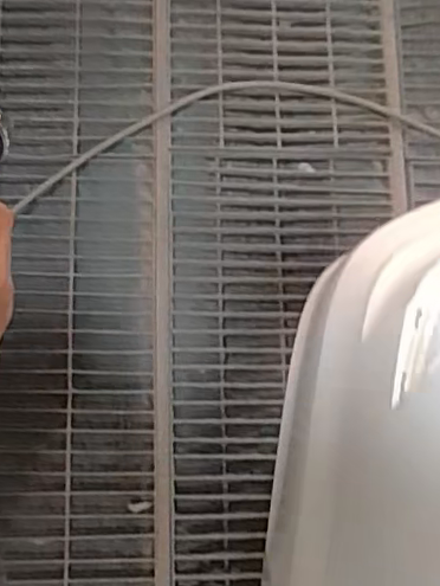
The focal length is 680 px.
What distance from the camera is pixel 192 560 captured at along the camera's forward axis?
1.381 meters

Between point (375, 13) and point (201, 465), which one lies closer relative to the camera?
point (201, 465)

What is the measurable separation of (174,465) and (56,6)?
114.4 cm

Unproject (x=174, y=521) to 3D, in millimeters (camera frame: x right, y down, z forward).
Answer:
(-97, 478, 1396)

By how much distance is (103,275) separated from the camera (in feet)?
4.910

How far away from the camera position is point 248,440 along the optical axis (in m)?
1.465

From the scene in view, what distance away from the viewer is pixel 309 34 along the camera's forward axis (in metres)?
1.766

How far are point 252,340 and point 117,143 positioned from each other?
0.555 meters

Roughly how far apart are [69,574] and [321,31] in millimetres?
1419

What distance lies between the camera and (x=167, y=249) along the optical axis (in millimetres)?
1537

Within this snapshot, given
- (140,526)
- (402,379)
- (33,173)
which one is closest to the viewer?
(402,379)

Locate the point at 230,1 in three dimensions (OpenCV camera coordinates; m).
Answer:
(0.019, -0.729, 1.737)

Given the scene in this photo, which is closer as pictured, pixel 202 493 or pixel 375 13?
pixel 202 493

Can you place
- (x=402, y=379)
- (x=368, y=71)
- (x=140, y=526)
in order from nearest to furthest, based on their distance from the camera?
1. (x=402, y=379)
2. (x=140, y=526)
3. (x=368, y=71)

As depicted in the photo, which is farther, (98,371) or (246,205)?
(246,205)

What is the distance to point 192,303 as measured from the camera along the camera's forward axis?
60.06 inches

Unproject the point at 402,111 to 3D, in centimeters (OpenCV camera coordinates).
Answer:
(43.8, -44.1, 174.4)

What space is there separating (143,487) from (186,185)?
696 millimetres

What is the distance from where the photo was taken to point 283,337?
1550 millimetres

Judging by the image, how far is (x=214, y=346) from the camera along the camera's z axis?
1.513 meters

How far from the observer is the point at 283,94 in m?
1.737

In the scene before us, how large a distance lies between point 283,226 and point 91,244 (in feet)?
1.508

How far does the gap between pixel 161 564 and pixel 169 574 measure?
1.06 inches
